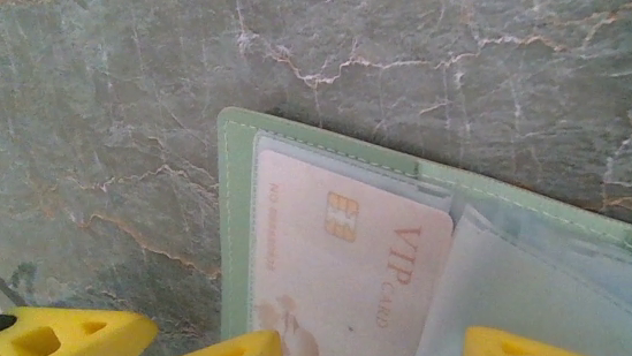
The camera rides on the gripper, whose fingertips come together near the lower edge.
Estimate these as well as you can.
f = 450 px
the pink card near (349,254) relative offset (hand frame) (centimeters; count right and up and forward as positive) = [-0.5, 0.6, 2.4]
